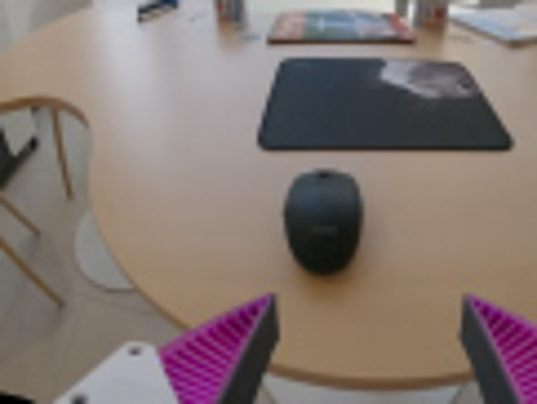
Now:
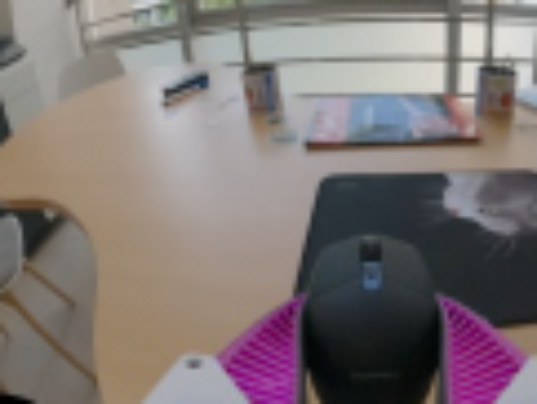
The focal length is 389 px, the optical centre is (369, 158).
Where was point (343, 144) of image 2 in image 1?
[300, 40]
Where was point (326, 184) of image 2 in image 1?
[284, 64]
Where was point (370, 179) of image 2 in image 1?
[321, 62]
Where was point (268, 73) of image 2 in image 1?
out of view
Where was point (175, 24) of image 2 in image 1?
out of view
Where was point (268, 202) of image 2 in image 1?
[236, 76]
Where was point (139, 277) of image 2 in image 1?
[128, 130]
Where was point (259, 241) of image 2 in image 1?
[230, 100]
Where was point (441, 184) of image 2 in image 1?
[379, 65]
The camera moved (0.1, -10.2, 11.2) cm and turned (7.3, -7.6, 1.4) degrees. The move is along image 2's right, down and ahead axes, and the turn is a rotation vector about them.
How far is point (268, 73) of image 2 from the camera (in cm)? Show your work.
Same point in image 1: out of view, so can't triangulate
Depth ~ 70.3 cm
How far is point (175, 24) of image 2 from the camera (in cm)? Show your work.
Same point in image 1: out of view, so can't triangulate
Depth ~ 206.9 cm
